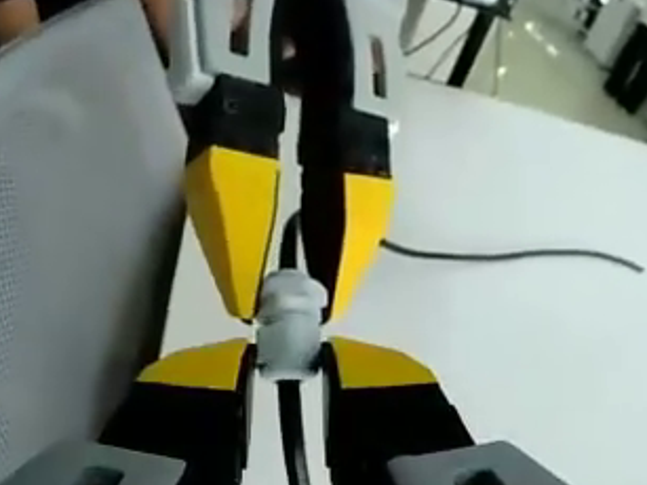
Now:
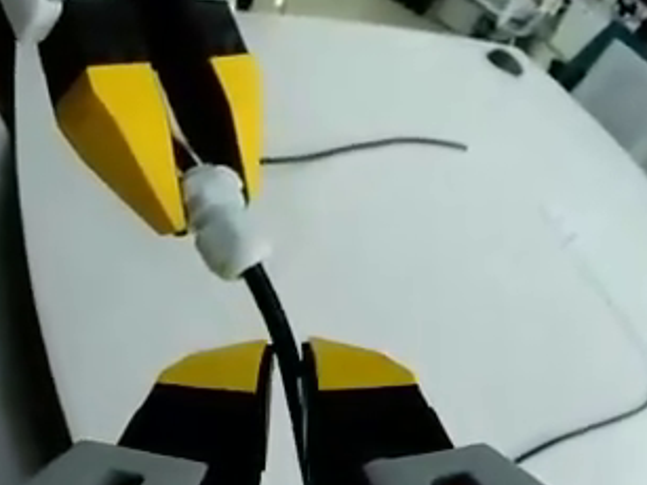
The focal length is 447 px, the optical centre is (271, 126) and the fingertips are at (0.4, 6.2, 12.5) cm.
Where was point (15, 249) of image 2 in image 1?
[170, 255]
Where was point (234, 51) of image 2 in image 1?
[373, 172]
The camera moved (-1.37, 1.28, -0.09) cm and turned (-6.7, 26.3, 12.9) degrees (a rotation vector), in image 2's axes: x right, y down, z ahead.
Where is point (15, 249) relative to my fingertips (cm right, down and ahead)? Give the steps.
Same point in image 1: (170, 255)
Lens distortion: too large to triangulate
Depth ≈ 27.9 cm
Right of the camera ≈ -18.7 cm
Down from the camera ≈ 9.0 cm
From the fingertips = (right, down, depth) − fingertips = (-18.7, 9.0, 27.9) − (0.4, 6.2, 12.5) = (-19.1, 2.8, 15.4) cm
Between the fingers? no
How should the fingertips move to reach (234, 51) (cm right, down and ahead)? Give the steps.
Same point in image 1: (373, 172)
Lens distortion: too large to triangulate
Depth ≈ 14.7 cm
Right of the camera = (x − centre x) × depth ÷ focal length = (234 − 271) × 14.7 ÷ 447 = -1.2 cm
Down from the camera = (y − centre y) × depth ÷ focal length = (51 − 126) × 14.7 ÷ 447 = -2.5 cm
From the fingertips = (right, down, depth) − fingertips = (-1.2, -2.5, 14.7) − (0.4, 6.2, 12.5) = (-1.6, -8.7, 2.2) cm
Between the fingers? no
